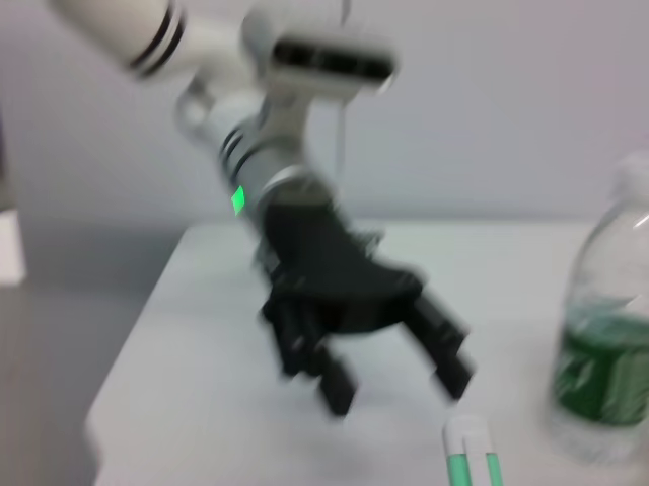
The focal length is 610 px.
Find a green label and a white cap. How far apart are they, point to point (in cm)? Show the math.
Green label: pixel (600, 377), depth ≈ 35.2 cm
White cap: pixel (632, 187), depth ≈ 32.8 cm
Offset in the image plane ≈ 10.6 cm
Depth offset = 35.2 − 32.8 = 2.4 cm
Straight-line distance = √(offset in the image plane² + depth offset²) = √(10.6² + 2.4²) = 10.9 cm
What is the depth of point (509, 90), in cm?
74.4
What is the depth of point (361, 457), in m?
0.374
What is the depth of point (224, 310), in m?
0.553
